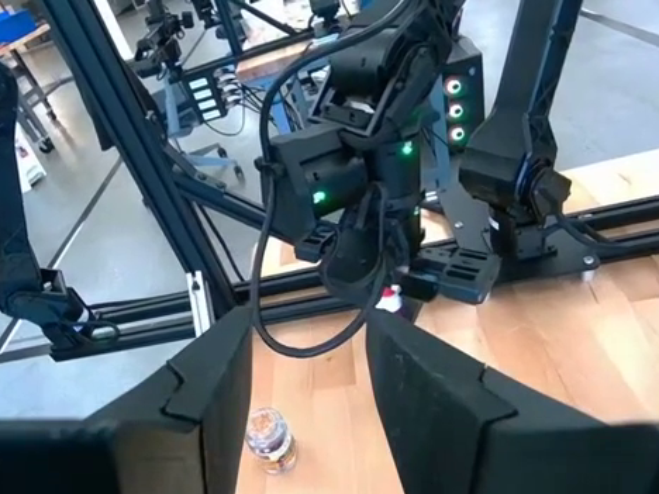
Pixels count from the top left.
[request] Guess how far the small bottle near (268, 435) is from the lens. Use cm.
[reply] 40.9 cm
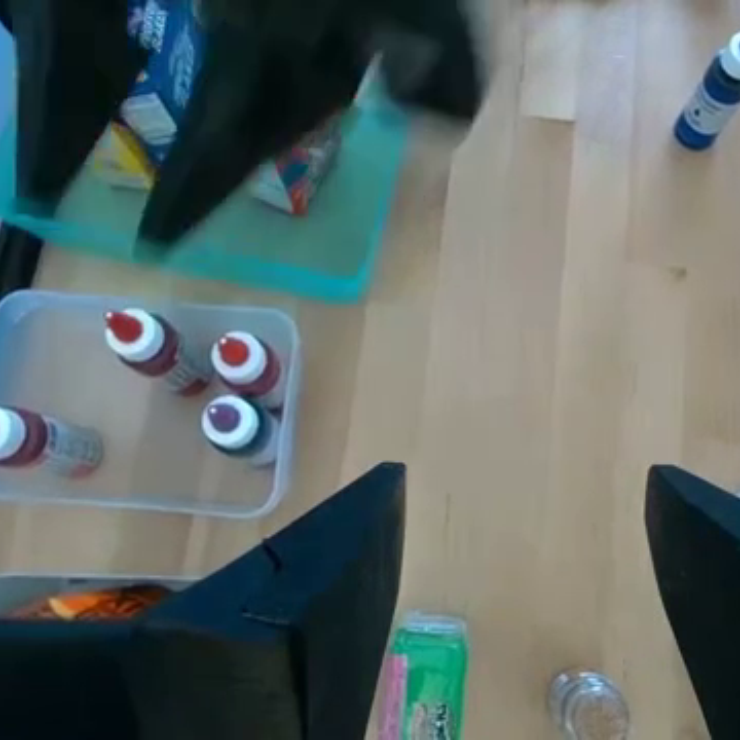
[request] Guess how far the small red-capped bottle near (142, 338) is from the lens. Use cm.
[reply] 37.2 cm
